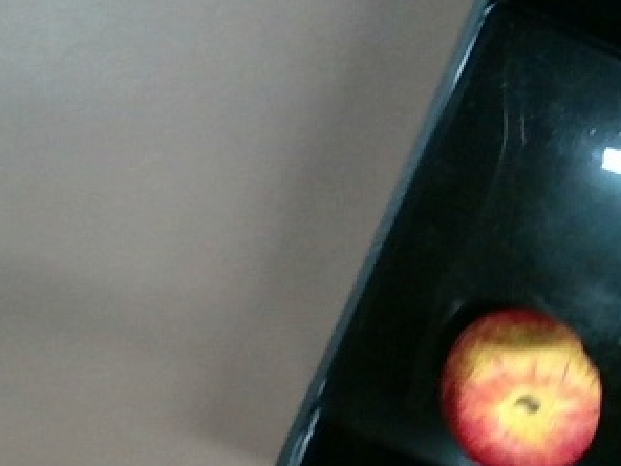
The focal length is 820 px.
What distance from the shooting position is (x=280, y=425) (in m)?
0.414

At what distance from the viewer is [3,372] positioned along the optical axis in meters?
0.422

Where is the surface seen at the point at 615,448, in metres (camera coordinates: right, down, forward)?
(0.157, 0.110, 0.400)

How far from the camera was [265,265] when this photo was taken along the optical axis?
0.405 m

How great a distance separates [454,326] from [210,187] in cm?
13.7

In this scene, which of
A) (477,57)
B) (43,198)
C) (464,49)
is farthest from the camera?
(43,198)

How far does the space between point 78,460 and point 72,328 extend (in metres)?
0.072

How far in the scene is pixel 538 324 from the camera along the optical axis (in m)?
0.352

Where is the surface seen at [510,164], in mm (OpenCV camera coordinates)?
(96, -32, 389)

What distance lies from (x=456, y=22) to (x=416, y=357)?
0.529 feet

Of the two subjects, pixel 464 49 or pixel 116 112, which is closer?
pixel 464 49

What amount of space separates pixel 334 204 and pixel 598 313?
14.1 centimetres

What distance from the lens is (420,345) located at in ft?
1.322

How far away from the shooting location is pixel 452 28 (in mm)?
385

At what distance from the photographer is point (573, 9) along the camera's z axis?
355 mm

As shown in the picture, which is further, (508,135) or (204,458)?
(204,458)

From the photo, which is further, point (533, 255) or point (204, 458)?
point (204, 458)

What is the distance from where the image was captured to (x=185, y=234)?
0.406 meters

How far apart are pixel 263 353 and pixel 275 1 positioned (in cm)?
16.9

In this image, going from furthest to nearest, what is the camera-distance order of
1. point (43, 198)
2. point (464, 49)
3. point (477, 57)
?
point (43, 198)
point (477, 57)
point (464, 49)

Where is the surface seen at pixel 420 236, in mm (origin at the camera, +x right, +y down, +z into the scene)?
(54, 2, 396)

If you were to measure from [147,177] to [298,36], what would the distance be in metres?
0.098

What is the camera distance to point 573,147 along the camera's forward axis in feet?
1.263
